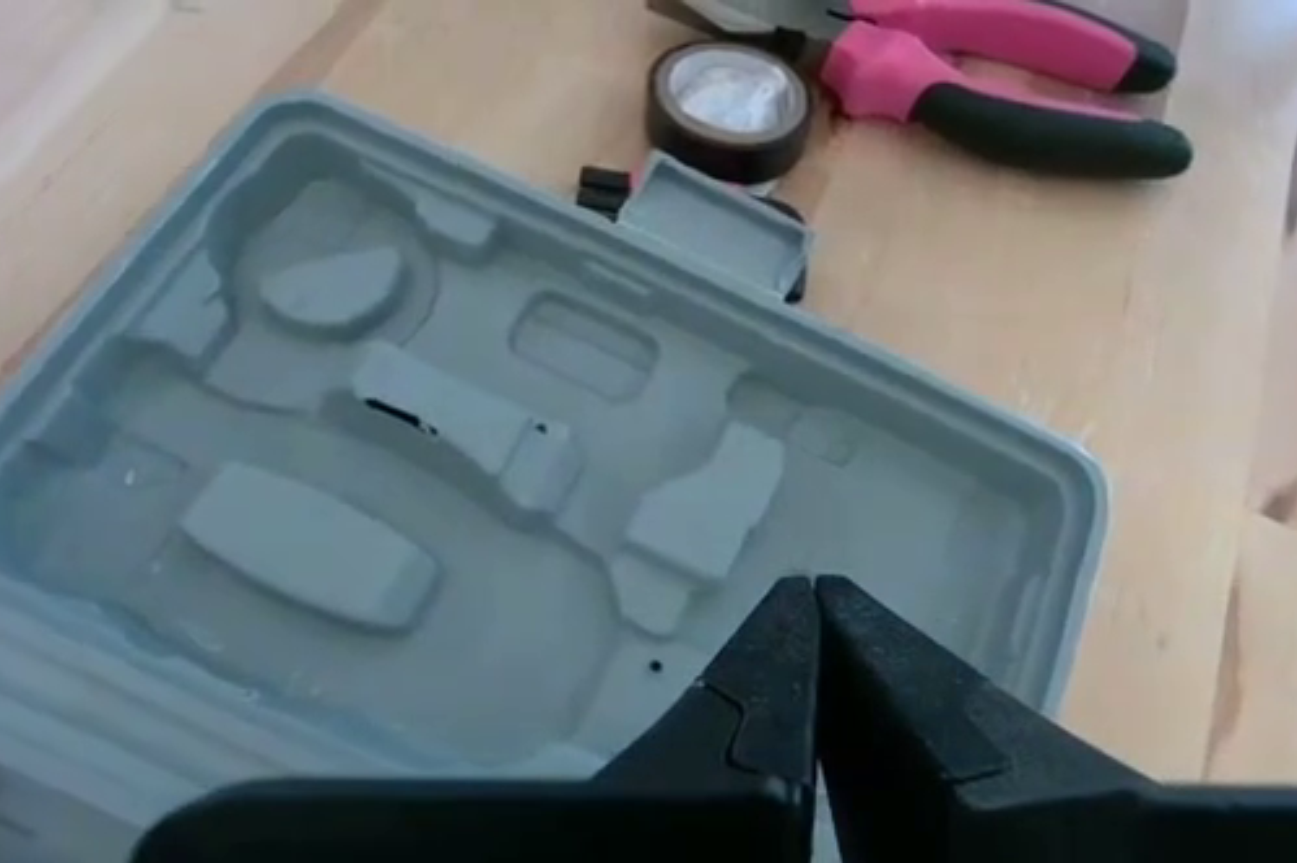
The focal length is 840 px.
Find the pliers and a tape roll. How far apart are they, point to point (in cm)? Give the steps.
Pliers: at (872, 42), depth ≈ 23.0 cm
Tape roll: at (726, 120), depth ≈ 22.1 cm
Offset across the image ≈ 4.8 cm
Depth offset = 23.0 − 22.1 = 0.9 cm
Total distance = √(offset across the image² + depth offset²) = √(4.8² + 0.9²) = 4.9 cm
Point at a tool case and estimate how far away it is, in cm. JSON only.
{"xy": [427, 440], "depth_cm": 17.3}
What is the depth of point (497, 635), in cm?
17.4
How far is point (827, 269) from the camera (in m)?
0.222
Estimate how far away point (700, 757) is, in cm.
6.2
